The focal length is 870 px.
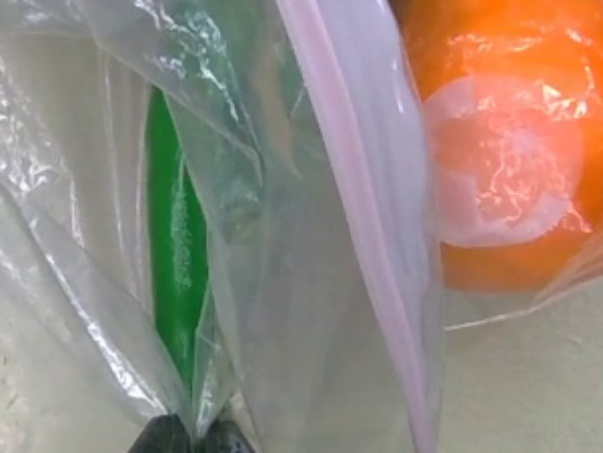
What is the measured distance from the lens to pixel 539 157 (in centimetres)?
13.1

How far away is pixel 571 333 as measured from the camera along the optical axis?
0.229 m

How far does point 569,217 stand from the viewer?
0.136 meters

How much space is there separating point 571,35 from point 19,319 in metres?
0.160

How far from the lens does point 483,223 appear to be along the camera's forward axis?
0.133 metres

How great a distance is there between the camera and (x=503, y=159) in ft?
0.429

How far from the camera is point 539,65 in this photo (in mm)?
131

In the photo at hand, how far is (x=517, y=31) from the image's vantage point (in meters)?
0.131

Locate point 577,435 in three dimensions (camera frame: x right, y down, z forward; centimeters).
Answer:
(7.0, 5.3, 23.0)

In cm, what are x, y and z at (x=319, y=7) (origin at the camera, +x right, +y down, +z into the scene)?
(0.2, -2.3, 9.3)

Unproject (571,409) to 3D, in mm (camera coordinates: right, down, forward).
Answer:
(68, 47, 230)

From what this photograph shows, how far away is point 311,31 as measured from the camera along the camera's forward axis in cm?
9.3

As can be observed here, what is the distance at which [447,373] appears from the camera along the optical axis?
0.229 meters
